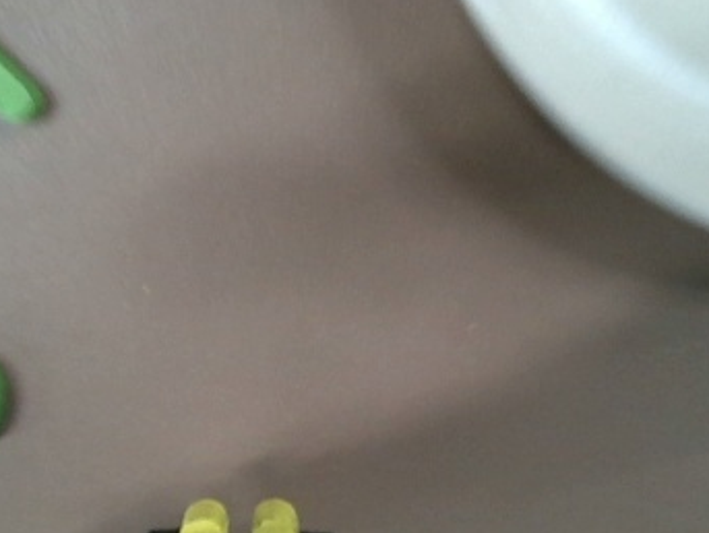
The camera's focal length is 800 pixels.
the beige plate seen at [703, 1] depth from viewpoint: 6.6 inches.
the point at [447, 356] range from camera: 7.2 inches.
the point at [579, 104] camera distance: 5.9 inches.
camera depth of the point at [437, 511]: 7.5 inches.
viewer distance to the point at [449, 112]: 6.8 inches.
